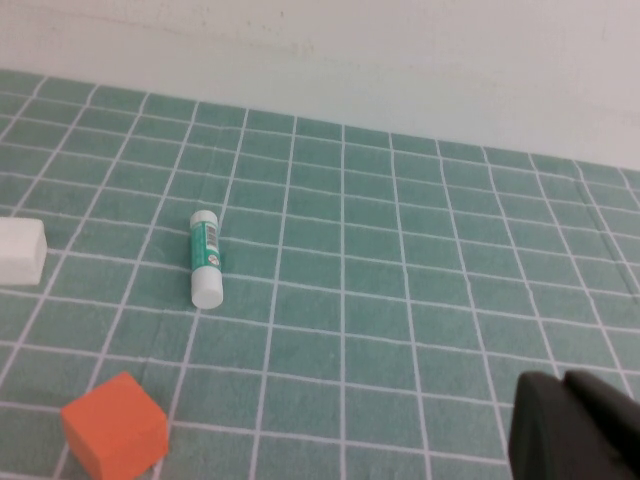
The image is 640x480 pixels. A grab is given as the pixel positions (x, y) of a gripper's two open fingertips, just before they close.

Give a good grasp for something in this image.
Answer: [[175, 262], [232, 263]]

